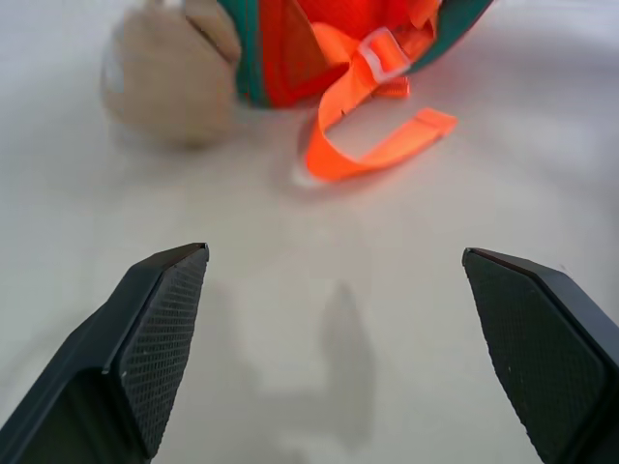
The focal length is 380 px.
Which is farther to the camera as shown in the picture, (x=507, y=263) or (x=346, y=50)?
(x=346, y=50)

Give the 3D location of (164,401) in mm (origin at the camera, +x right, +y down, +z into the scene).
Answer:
(-28, 32, 72)

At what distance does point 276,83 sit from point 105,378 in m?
0.221

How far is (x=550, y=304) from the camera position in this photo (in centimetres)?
6.8

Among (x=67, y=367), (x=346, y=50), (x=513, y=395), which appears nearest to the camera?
(x=67, y=367)

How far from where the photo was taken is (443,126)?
263mm

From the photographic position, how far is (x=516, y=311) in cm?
7.9

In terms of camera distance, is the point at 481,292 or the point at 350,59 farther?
the point at 350,59

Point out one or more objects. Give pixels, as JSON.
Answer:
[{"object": "plush toy", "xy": [169, 81]}]

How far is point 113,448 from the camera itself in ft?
0.203

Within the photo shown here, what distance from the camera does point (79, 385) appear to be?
0.056 m

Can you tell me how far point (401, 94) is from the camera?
0.284 meters

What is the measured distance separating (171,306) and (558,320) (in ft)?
0.236

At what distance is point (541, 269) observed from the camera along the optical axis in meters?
0.078

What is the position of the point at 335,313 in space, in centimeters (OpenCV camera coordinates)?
(1.3, 4.0, 19.1)

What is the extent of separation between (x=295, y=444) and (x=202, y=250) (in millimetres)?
100

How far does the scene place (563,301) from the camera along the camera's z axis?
0.068m

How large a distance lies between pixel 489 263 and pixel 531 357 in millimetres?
25
